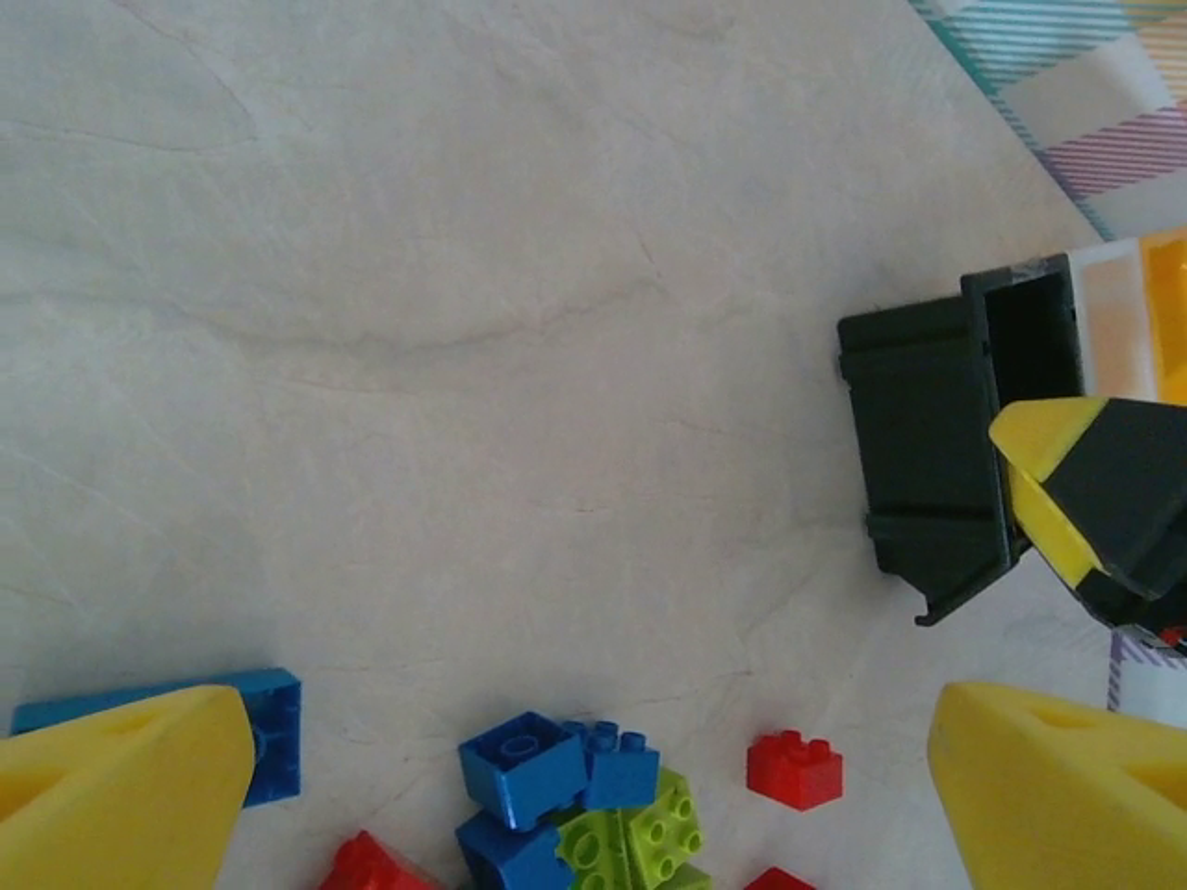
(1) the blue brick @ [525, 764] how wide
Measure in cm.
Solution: 4.3 centimetres
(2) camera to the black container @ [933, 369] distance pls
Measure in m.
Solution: 0.350 metres
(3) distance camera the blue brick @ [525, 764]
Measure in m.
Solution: 0.234 metres
